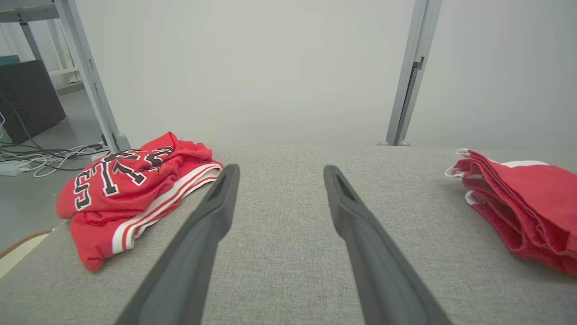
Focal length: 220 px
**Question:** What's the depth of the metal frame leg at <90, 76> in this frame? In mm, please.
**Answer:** I'd say 725 millimetres.

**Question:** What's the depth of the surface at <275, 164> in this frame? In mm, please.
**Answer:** I'd say 366 millimetres.

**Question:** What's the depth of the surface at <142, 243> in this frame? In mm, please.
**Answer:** I'd say 232 millimetres.

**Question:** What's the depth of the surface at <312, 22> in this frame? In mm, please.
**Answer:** I'd say 577 millimetres.

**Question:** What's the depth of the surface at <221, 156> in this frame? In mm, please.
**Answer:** I'd say 396 millimetres.

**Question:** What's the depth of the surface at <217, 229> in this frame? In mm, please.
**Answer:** I'd say 76 millimetres.

